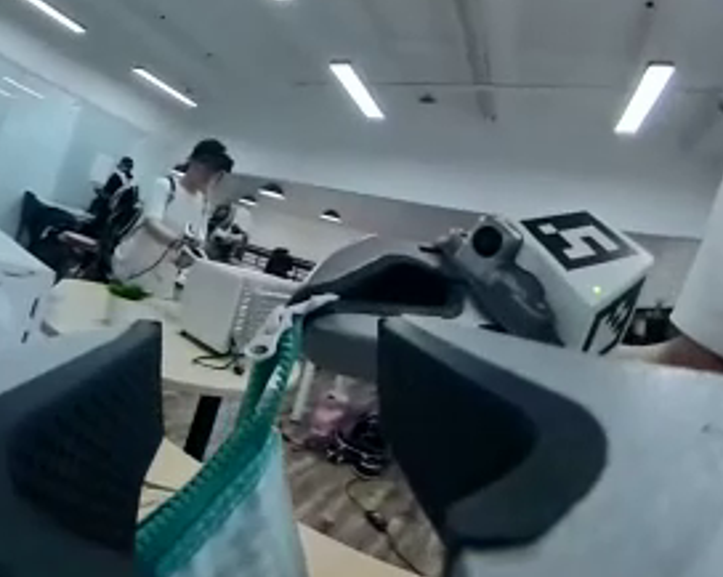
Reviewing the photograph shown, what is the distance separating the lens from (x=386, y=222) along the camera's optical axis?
571.9 cm

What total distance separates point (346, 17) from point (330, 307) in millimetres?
4387

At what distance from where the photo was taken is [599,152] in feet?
15.102

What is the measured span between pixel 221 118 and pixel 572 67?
5.022 metres

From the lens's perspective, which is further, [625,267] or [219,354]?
[219,354]

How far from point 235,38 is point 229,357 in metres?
4.752

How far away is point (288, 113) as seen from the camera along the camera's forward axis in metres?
5.633

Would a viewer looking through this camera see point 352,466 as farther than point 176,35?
No

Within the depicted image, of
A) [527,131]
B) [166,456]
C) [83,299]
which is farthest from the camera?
[527,131]

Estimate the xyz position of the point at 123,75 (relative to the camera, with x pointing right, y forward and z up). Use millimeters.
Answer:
(-3495, 4604, 2931)

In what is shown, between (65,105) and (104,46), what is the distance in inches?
41.94

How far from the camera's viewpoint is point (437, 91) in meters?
4.736

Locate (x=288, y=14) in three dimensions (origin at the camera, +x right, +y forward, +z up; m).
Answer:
(-0.728, 3.665, 2.984)

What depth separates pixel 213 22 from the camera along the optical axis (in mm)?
4016

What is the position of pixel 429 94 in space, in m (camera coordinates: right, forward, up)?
(0.963, 4.791, 2.404)

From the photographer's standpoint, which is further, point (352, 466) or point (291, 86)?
point (291, 86)

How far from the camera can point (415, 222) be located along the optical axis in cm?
558.8

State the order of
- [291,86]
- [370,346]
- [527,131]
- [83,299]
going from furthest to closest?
[291,86] > [527,131] > [83,299] > [370,346]

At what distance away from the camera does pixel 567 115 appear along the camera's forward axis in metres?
4.628

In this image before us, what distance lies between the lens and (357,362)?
18.8 centimetres

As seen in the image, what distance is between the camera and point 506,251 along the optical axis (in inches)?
9.21

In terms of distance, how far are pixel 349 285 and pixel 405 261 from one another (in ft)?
0.135

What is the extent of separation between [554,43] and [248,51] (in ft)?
12.741
